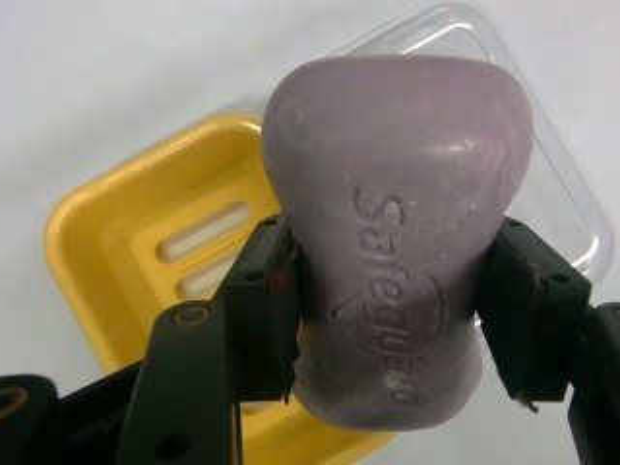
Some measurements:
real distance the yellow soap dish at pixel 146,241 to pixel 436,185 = 13.6 centimeters
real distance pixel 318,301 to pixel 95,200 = 10.5 centimeters
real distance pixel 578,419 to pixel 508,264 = 2.8 centimeters
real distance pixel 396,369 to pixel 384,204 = 3.5 centimeters
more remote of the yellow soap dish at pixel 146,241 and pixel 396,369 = The yellow soap dish at pixel 146,241
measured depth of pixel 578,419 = 6.6 centimeters
